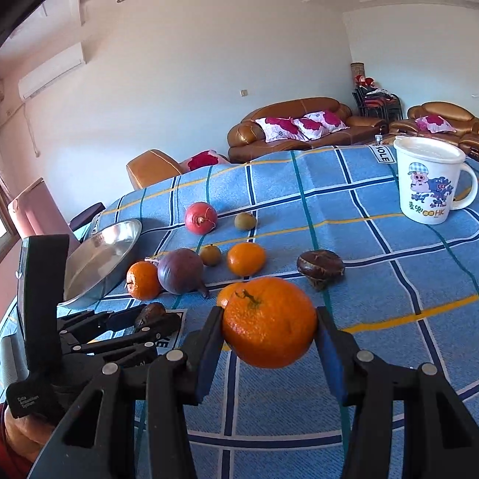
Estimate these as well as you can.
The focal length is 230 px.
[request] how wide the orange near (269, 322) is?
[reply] About 1.8 inches
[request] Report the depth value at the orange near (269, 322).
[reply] About 3.7 inches
